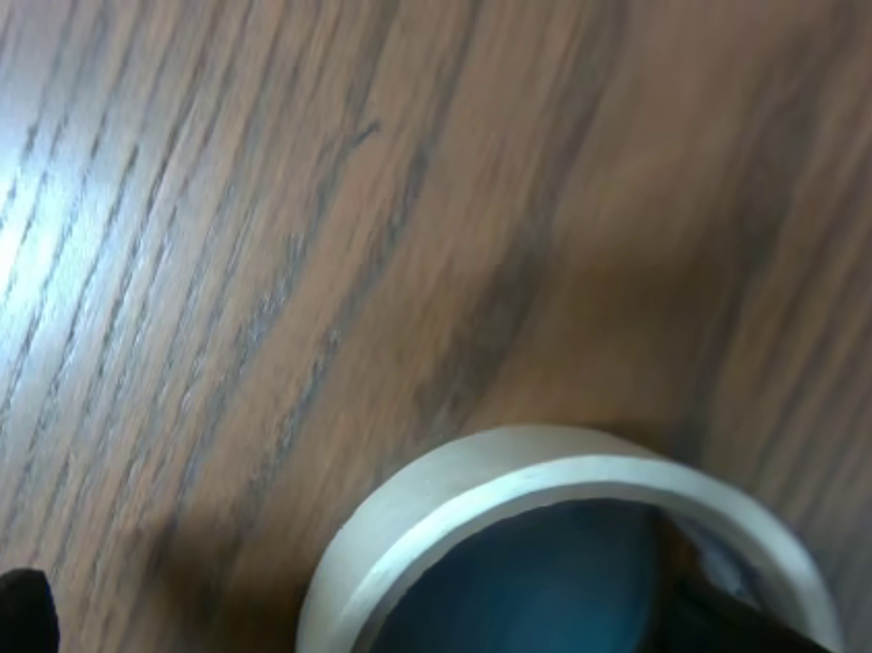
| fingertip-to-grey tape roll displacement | Right 26 mm; up 13 mm; forward 16 mm |
